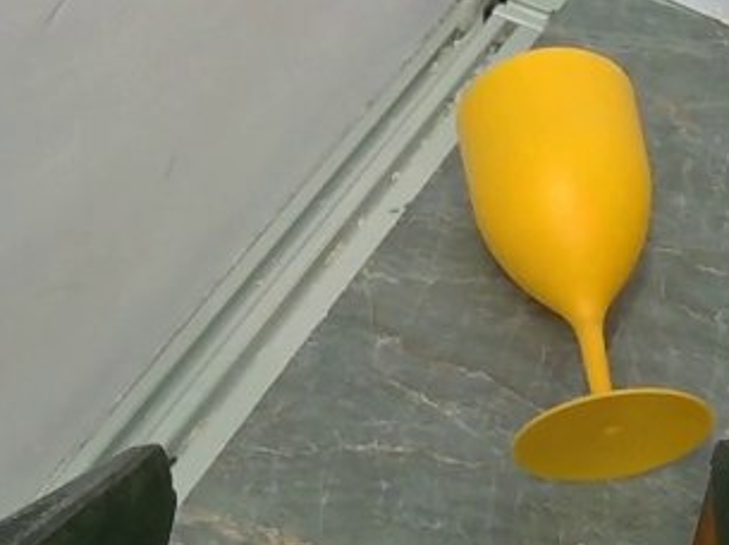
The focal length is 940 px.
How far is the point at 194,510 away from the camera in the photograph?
1.220 feet

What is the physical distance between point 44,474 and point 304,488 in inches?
5.20

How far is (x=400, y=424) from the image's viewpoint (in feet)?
1.276

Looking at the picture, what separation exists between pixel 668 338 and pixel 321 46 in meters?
0.230

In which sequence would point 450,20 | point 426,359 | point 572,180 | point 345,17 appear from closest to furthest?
point 572,180 → point 426,359 → point 345,17 → point 450,20

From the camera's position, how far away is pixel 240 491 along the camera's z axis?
1.232 ft

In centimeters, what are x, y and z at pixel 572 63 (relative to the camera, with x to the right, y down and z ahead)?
(8.9, -8.9, 39.7)

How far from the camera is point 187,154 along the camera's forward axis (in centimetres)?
42.9

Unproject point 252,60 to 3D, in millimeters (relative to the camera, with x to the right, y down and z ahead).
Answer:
(-50, -97, 444)

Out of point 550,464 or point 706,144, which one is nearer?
point 550,464

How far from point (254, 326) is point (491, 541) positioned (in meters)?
0.153

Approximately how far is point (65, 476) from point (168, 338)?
0.271ft

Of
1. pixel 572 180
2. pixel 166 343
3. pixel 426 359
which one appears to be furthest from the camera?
pixel 166 343

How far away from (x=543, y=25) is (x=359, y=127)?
4.80 inches

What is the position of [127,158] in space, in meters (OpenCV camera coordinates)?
(-0.096, -0.046, 0.396)

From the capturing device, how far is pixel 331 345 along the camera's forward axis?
1.361 feet

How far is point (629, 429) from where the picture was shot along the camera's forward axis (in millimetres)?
334

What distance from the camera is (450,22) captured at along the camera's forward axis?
581 millimetres

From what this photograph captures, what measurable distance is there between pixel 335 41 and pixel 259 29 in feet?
0.237

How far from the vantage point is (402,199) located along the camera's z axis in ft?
1.540

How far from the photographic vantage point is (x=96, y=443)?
0.440 metres

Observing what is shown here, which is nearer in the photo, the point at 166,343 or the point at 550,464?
the point at 550,464
